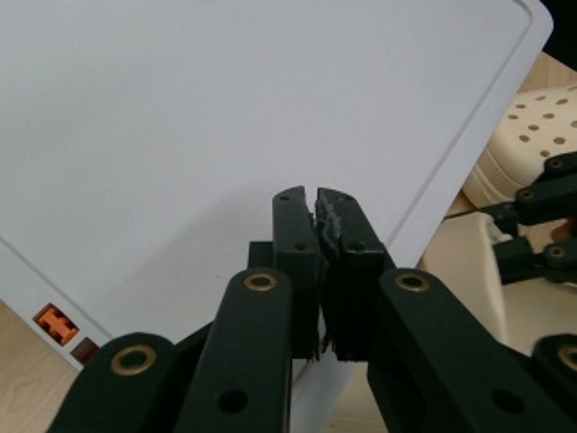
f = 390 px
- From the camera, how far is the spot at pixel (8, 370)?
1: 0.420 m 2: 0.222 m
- 2
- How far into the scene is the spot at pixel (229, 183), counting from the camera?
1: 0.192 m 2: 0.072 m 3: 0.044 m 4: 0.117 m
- 4
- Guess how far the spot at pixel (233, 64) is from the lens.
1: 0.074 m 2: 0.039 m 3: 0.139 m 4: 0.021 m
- 3
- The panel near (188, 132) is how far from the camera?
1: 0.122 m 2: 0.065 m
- 1
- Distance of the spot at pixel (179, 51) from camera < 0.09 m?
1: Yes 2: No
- 2
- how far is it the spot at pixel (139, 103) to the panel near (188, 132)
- 0.019 m.
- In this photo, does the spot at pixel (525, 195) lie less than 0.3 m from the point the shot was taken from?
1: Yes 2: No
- 1
